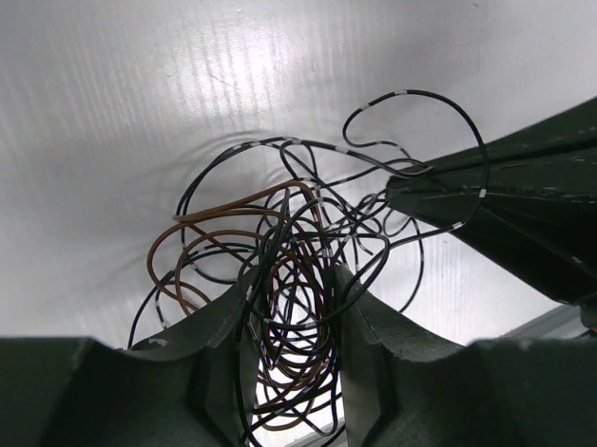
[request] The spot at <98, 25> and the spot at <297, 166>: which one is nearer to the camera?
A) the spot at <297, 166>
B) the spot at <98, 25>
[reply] B
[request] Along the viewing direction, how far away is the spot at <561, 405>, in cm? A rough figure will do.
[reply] 3 cm
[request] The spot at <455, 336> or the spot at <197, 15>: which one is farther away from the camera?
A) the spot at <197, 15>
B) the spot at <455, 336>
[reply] B
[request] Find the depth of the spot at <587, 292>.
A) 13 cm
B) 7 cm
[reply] A
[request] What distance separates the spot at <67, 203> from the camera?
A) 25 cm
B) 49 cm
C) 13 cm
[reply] C
